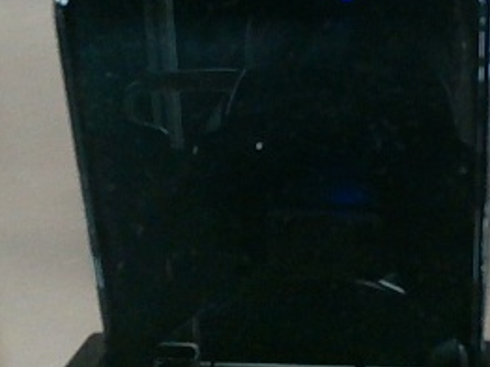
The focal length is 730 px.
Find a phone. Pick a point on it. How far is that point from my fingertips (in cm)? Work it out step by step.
Where the fingertips would meet: at (306, 366), depth ~ 16.4 cm
Phone: at (281, 122), depth ~ 11.7 cm
Forward = object depth - fingertip depth = 11.7 - 16.4 = -4.7 cm
Right of the fingertips ~ -0.1 cm
Down from the fingertips ~ -5.6 cm
Distance = sqrt(forward**2 + right**2 + down**2) = sqrt((-4.7)**2 + (-0.1)**2 + (-5.6)**2) = 7.3 cm
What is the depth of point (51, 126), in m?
0.201
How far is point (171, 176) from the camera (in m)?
0.122
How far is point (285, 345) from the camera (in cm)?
12.9
